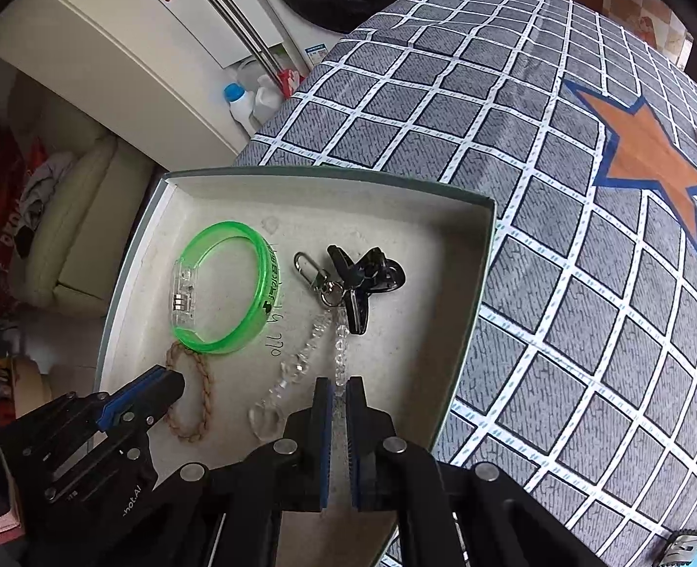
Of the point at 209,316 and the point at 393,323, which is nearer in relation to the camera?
the point at 393,323

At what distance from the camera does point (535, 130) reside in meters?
0.14

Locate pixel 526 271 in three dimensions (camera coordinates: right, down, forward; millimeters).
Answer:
(85, -7, 126)

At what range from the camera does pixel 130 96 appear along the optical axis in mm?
527

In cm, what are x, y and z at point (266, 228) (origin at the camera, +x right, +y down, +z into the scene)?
(-4.7, -3.2, 17.0)

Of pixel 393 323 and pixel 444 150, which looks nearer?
pixel 393 323

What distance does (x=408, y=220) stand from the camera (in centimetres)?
14.1

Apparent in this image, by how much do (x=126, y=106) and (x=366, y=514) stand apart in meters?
0.97

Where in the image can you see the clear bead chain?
[341, 350]

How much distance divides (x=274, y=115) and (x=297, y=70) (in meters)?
0.92

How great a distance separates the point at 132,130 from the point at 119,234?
0.43 meters

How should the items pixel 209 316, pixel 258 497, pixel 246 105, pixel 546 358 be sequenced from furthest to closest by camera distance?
pixel 246 105, pixel 209 316, pixel 546 358, pixel 258 497

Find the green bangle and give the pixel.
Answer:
[226, 291]

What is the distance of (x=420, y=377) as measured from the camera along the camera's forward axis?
0.12 metres

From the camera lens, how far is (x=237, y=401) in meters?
0.14

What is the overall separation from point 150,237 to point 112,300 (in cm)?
5.3

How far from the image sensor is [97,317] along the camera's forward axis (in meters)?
0.82

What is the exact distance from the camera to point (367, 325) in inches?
5.38

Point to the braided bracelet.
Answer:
[197,394]

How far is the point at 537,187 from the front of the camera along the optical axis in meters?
0.13

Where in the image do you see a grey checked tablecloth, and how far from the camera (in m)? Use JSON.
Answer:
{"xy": [564, 271], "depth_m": 0.120}

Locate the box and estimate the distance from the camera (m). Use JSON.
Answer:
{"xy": [334, 188], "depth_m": 0.142}
